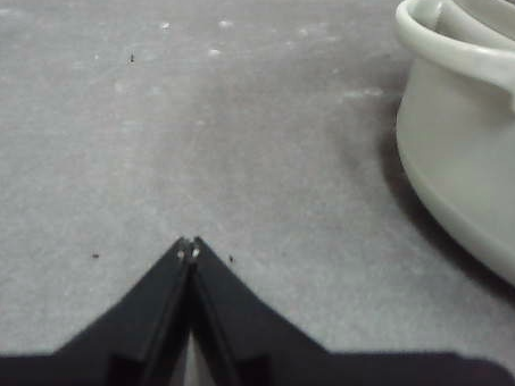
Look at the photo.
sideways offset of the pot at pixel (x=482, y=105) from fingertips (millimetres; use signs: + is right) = +124
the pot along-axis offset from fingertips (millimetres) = 109
